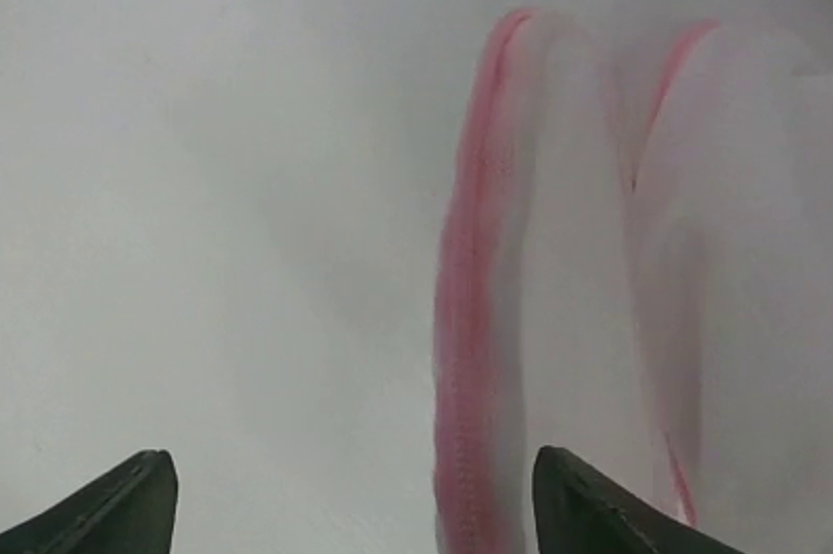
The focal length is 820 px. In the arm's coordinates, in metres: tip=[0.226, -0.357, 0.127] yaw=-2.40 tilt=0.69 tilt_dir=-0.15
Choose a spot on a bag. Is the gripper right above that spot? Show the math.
Bag: at (718, 281)
Where the gripper would land: (496, 344)
Error right in the image ≈ 0.050 m
Error up in the image ≈ 0.018 m
Image right, in the arm's axes = (cos(yaw), sin(yaw)) = (cos(-2.40), sin(-2.40)) = (-0.737, -0.675)
Image up, in the arm's axes = (-sin(yaw), cos(yaw)) = (0.675, -0.737)
Move = error right * image right + error up * image up = 0.050 * (-0.737, -0.675) + 0.018 * (0.675, -0.737) = (-0.025, -0.047) m
Target = tip + move = (0.226, -0.357) + (-0.025, -0.047) = (0.201, -0.404) m
Distance to move = sqrt((-0.025)^2 + (-0.047)^2) = 0.053 m
Lined up (within 0.02 m)? 0.053 >= 0.02, so no
